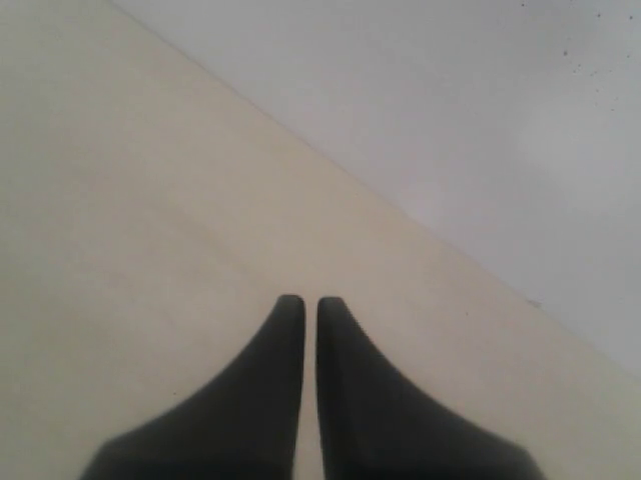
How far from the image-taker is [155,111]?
0.54 meters

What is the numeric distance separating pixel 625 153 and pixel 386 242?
0.30 metres

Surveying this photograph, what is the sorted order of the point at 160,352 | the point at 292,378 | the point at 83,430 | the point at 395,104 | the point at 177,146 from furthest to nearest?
the point at 395,104 → the point at 177,146 → the point at 160,352 → the point at 83,430 → the point at 292,378

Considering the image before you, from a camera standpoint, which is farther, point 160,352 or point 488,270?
point 488,270

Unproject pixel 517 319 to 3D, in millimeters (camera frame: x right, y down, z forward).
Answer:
(261, 134, 651)

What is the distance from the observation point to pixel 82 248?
1.141 feet

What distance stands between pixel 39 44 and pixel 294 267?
0.35 metres

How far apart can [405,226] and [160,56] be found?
1.292 ft

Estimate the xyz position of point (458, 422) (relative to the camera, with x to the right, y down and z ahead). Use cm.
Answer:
(1.7, 2.4, 5.9)

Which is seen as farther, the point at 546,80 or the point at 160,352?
the point at 546,80

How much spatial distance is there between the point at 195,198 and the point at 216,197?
0.02 m

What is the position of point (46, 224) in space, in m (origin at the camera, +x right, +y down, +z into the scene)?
(-0.189, 0.005, 0.346)

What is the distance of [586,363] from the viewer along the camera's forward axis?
66.2cm

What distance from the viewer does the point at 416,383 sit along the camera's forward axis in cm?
43.8

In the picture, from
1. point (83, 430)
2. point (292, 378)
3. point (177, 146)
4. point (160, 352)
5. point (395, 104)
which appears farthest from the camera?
point (395, 104)

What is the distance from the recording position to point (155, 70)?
0.60m

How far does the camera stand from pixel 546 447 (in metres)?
0.47

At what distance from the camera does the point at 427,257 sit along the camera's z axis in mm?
645

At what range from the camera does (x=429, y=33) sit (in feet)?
1.91

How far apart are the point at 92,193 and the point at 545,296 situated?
626mm

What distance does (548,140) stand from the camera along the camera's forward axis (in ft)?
2.00

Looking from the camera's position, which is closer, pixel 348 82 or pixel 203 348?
pixel 203 348

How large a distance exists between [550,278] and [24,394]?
2.171ft
